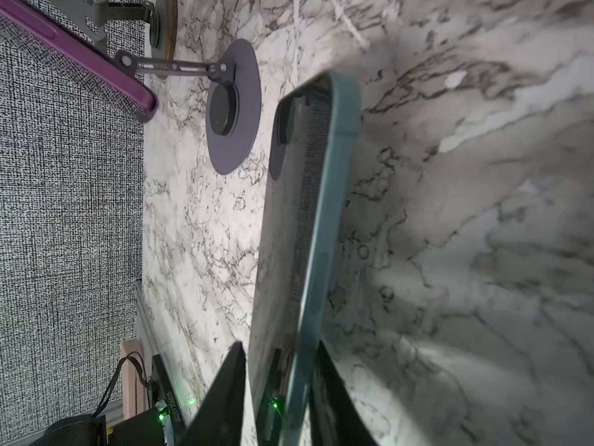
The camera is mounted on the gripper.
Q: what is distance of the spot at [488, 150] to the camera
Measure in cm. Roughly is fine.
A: Maybe 7 cm.
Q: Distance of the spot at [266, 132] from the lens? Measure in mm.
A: It's 144 mm away.
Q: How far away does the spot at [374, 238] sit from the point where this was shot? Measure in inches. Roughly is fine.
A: I'd estimate 4 in.
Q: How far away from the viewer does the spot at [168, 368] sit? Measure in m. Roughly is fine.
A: 0.33 m.
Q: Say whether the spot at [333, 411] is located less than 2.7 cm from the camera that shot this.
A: no
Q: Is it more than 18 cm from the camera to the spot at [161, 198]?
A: yes
